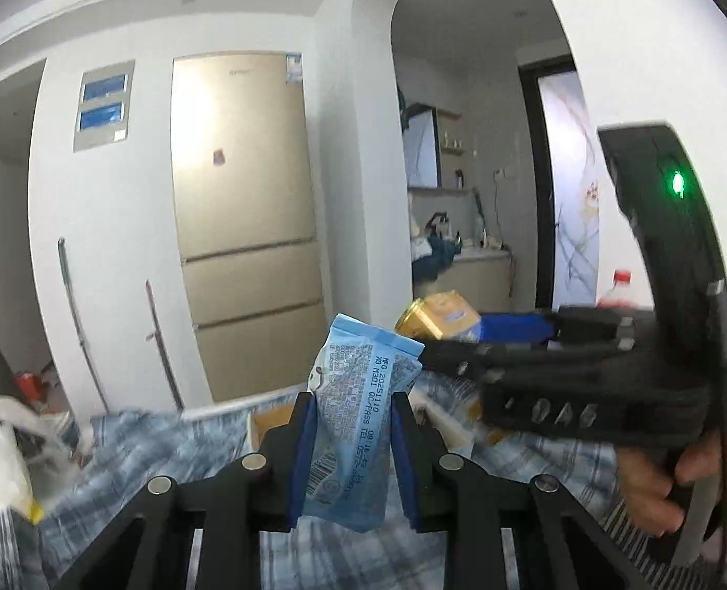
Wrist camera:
**Distance of the light-blue packet at 352,431 from the lens? Roughly is fine. Write numbers in words.**
Four inches

**which of the cardboard box at 271,417 and pixel 313,561 does the camera see from farther away**
The cardboard box at 271,417

**Figure out whether pixel 446,329 or pixel 599,490 is nearer the camera.**
Pixel 446,329

**How far does pixel 560,318 lie from the point of view of this shot? Roughly is fine. Write numbers in words.**
Six inches

**So how far away from us is pixel 157,201 in this picture? Roughly is fine. Write numbers in words.**
Fifty-one inches

**Which one is farther, camera-wise: pixel 503,221 or pixel 274,186?**
Pixel 503,221

